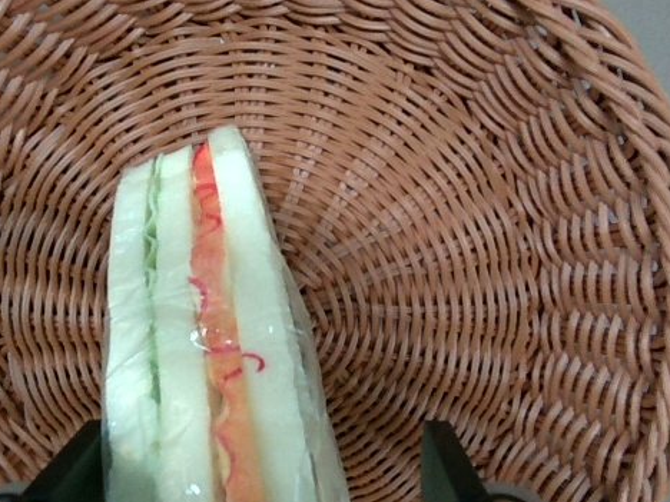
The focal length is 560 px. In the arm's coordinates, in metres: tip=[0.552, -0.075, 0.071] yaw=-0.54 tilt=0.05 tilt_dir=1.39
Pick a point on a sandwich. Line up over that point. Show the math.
Sandwich: at (218, 406)
Spot straight below the gripper: (273, 433)
Offset right in the picture ≈ -0.013 m
Offset up in the picture ≈ 0.016 m
Picture right, in the arm's axes = (cos(yaw), sin(yaw)) = (cos(-0.54), sin(-0.54)) = (0.858, -0.514)
Picture up, in the arm's axes = (-sin(yaw), cos(yaw)) = (0.514, 0.858)
Move = offset right × picture right + offset up × picture up = -0.013 × (0.858, -0.514) + 0.016 × (0.514, 0.858) = (-0.003, 0.020) m
New position = tip + move = (0.552, -0.075) + (-0.003, 0.020) = (0.549, -0.055) m
Length of the move = √((-0.003)² + 0.020²) = 0.02022 m
Already lined up (within 0.02 m)? 0.02022 ≥ 0.02, so no
